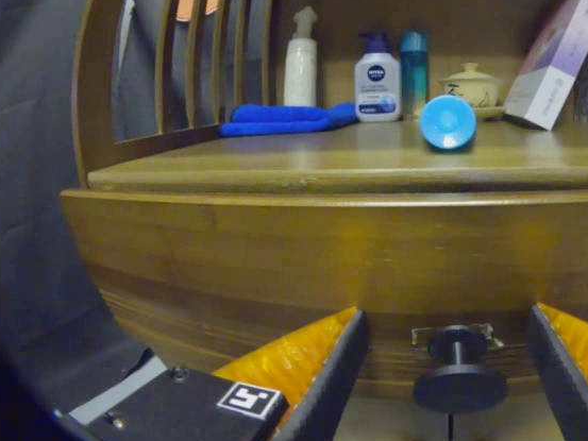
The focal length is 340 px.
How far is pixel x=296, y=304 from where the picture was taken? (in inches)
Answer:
6.5
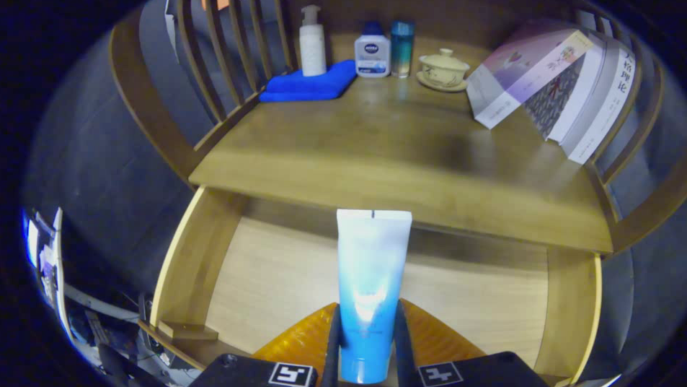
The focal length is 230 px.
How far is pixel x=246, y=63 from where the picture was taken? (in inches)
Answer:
11.5
